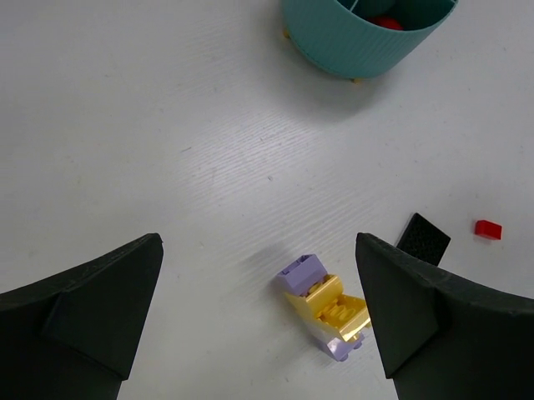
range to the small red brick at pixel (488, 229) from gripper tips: 31.1 cm
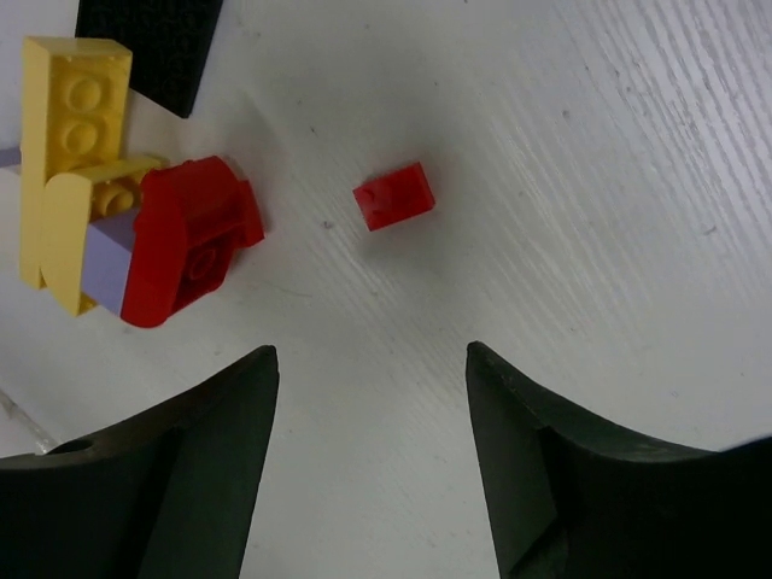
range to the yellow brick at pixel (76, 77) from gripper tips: 12.9 cm
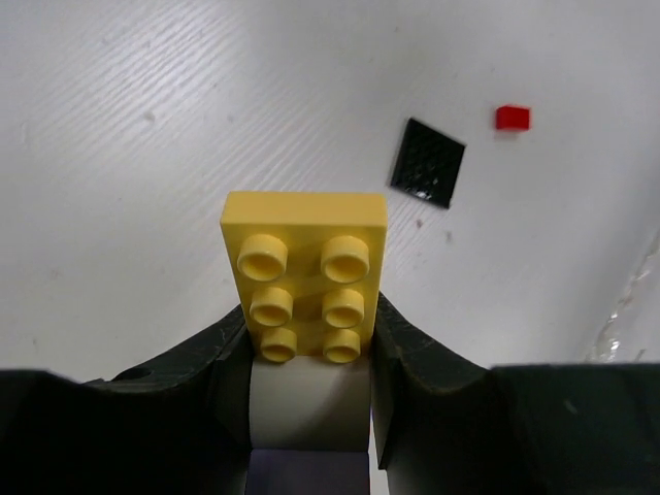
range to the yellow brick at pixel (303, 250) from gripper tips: 6.7 cm
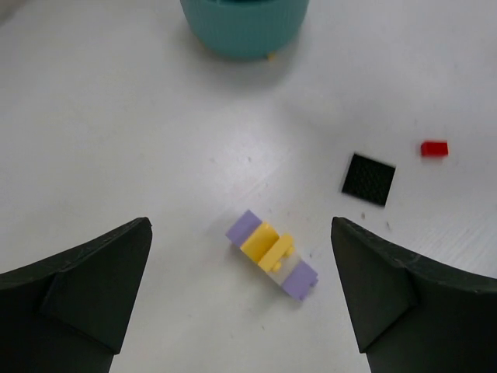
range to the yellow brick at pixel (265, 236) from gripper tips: 11.3 cm
